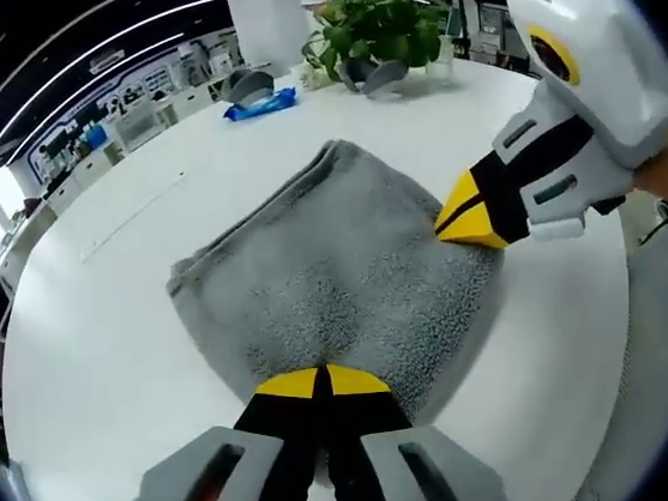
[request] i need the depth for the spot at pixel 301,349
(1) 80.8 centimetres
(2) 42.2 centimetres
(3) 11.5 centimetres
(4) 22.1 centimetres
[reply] 3
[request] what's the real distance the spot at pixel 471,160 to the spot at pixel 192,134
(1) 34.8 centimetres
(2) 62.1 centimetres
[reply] 2
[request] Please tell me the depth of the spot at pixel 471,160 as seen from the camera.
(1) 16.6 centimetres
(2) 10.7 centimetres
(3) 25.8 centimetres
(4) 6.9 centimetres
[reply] 3
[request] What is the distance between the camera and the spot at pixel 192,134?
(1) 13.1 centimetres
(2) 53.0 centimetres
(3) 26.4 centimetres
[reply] 2
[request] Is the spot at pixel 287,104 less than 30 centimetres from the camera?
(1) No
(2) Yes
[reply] 1
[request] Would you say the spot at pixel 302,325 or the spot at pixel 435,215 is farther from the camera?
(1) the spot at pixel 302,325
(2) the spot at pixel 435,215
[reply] 2
